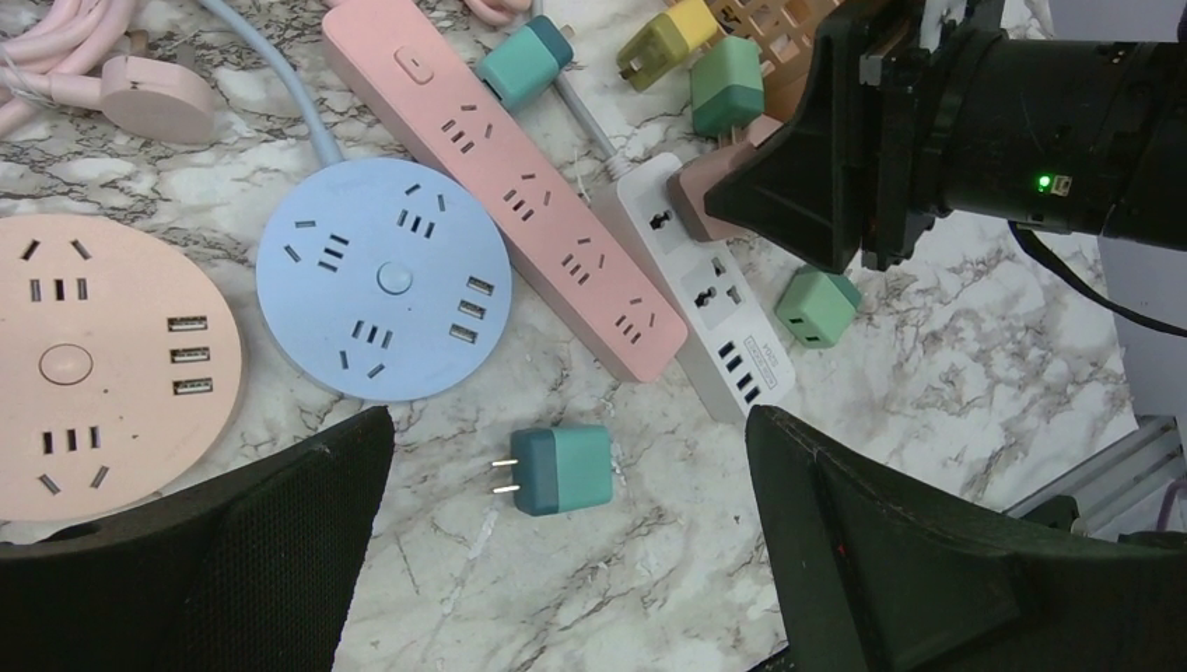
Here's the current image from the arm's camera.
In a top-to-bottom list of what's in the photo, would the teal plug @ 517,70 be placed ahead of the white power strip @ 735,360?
Yes.
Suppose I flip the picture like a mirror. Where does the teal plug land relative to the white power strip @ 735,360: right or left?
Right.
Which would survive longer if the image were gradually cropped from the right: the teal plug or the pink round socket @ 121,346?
The pink round socket.
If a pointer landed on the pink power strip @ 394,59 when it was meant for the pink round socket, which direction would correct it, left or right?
Left.
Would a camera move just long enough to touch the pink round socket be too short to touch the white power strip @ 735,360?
Yes.
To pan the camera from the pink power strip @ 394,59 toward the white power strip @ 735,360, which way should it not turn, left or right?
Left.
